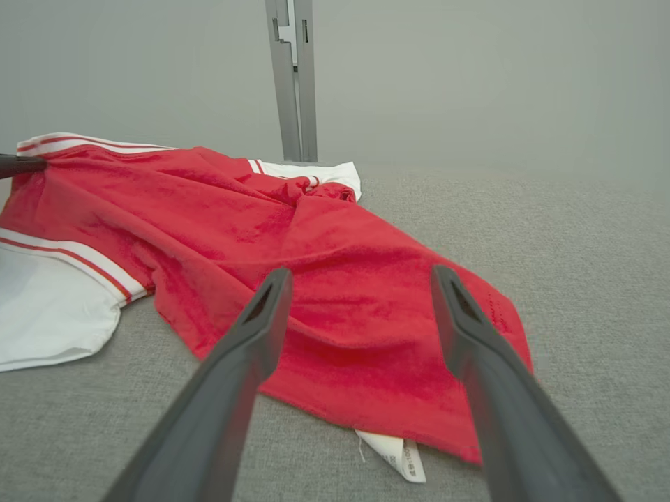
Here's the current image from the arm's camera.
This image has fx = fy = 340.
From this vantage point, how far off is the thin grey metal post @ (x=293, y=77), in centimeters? That's 65.3 centimeters.
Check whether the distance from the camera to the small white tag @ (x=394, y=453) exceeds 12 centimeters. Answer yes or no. Yes
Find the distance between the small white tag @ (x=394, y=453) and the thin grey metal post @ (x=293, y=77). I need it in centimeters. They're about 65.7 centimeters apart.
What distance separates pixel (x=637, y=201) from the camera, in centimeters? That's 37.5 centimeters.
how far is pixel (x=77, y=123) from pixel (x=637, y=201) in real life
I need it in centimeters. Close to 100.2 centimeters.
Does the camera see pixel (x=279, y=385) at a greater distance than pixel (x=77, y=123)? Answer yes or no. No
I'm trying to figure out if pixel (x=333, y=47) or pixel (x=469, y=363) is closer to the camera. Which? I'd say pixel (x=469, y=363).
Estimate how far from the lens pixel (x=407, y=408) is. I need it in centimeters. Roughly 17.9 centimeters.
